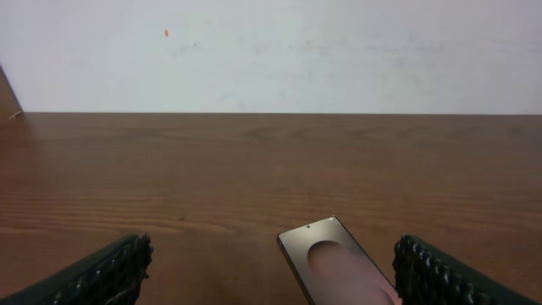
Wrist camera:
Question: How deep is the phone located at (341,280) relative to the fingertips, in the gripper's pointing direction? (Unit: cm) Answer in JSON.
Answer: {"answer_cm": 10.8}

Question: which direction should the robot hand go, and how much, to face the phone located at (341,280) straight on
(Unit: cm) Answer in JSON. Use signs: + is left and up.
Answer: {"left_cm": -6.5, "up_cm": -14.8}

